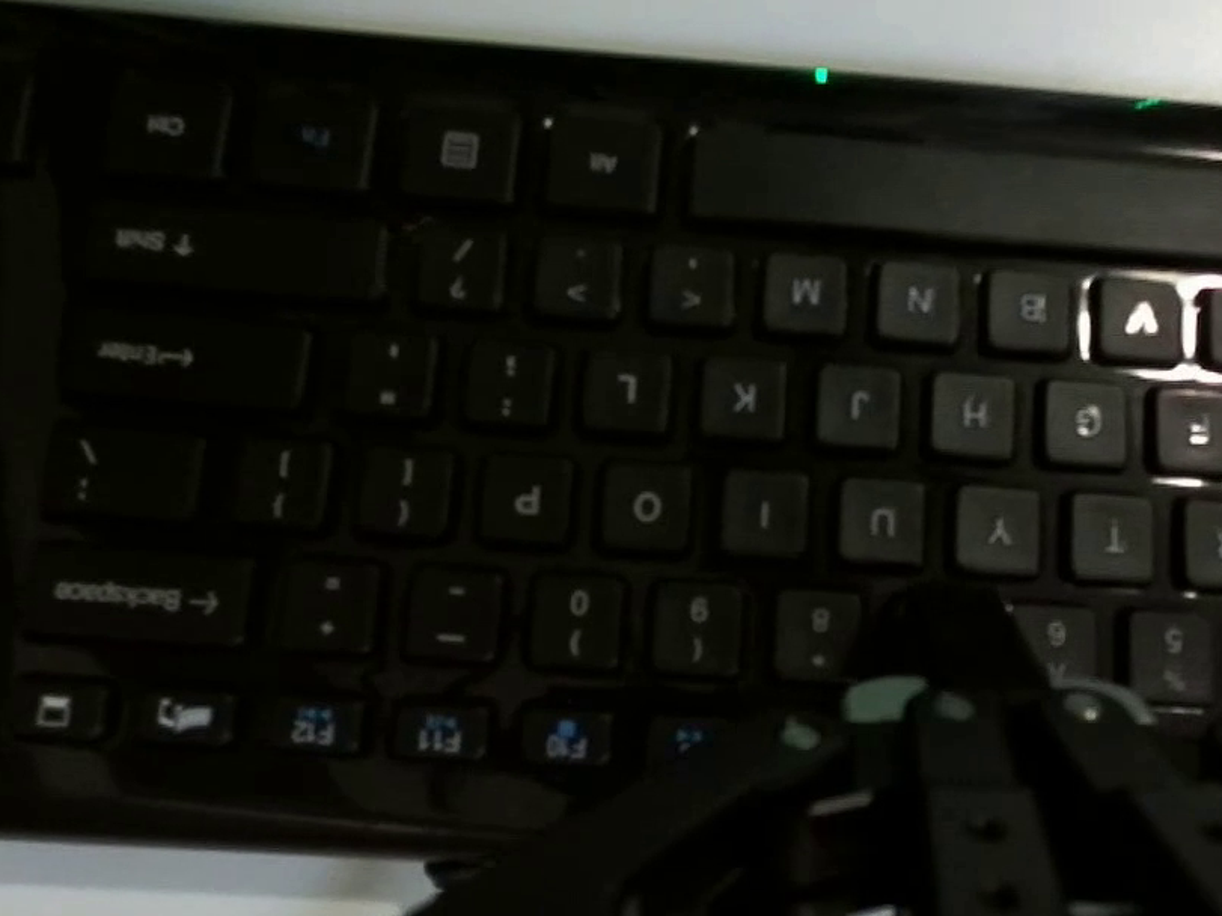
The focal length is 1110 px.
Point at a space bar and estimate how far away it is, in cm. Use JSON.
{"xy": [1008, 198], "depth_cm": 18.9}
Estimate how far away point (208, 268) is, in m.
0.179
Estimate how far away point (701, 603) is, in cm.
17.4
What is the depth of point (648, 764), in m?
0.171
